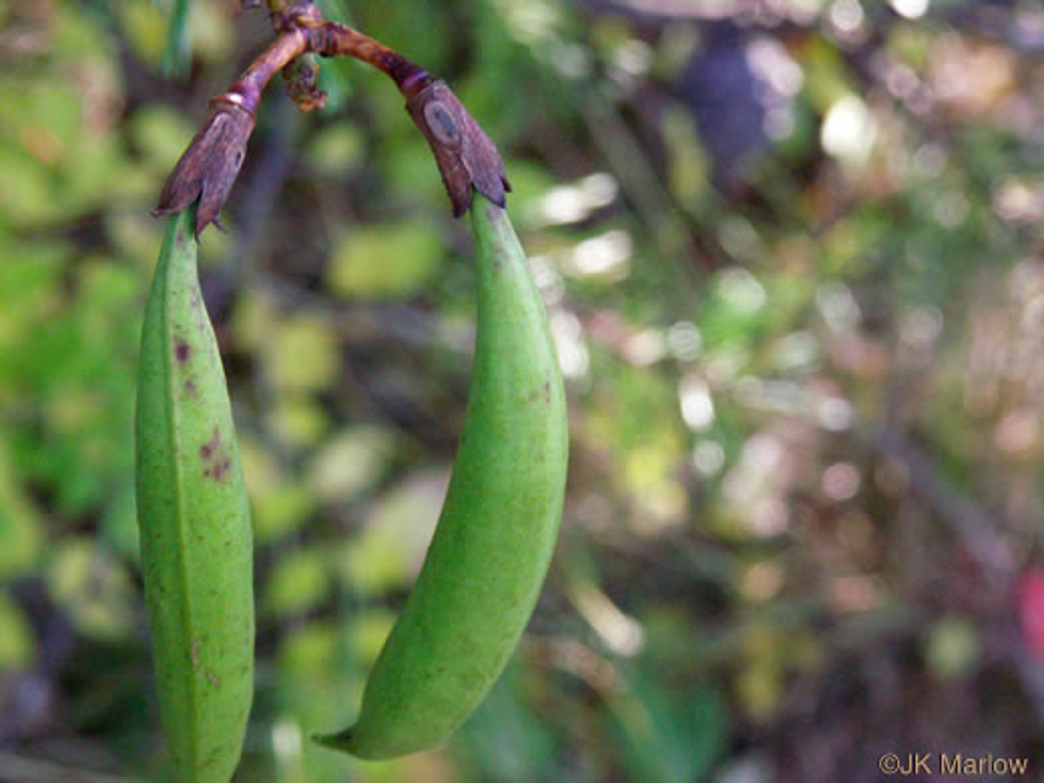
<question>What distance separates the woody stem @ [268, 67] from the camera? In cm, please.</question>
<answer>That's 26.7 centimetres.</answer>
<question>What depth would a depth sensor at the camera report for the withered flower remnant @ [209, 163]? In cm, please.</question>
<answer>The withered flower remnant @ [209, 163] sits about 25.9 centimetres away.</answer>
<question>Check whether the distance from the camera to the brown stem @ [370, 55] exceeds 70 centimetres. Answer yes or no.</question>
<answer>No.</answer>
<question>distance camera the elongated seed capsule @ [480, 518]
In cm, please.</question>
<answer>About 26.7 centimetres.</answer>
